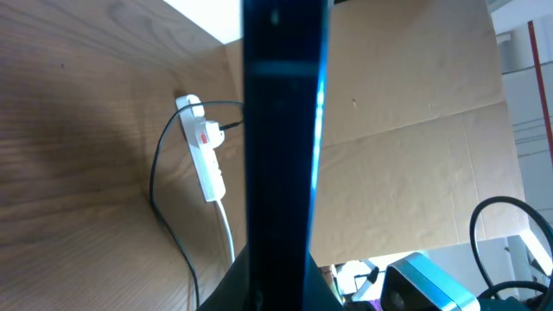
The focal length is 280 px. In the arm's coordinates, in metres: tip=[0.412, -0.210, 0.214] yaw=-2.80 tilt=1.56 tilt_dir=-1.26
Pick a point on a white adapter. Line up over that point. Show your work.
White adapter: pixel (204, 134)
Where the gripper would land: left of the image
Gap right in the image ~ 0.083 m
Gap up in the image ~ 0.401 m
Image right, in the arm's axes = (cos(yaw), sin(yaw)) = (cos(-2.80), sin(-2.80)) = (-0.942, -0.335)
Image up, in the arm's axes = (-sin(yaw), cos(yaw)) = (0.335, -0.942)
Move = gap right * image right + gap up * image up = 0.083 * (-0.942, -0.335) + 0.401 * (0.335, -0.942) = (0.056, -0.406) m
Target = tip + move = (0.412, -0.210) + (0.056, -0.406) = (0.468, -0.616) m
Length of the move = sqrt(0.056**2 + (-0.406)**2) = 0.410 m
Lined up to begin with (within 0.02 m)? 0.410 >= 0.02, so no
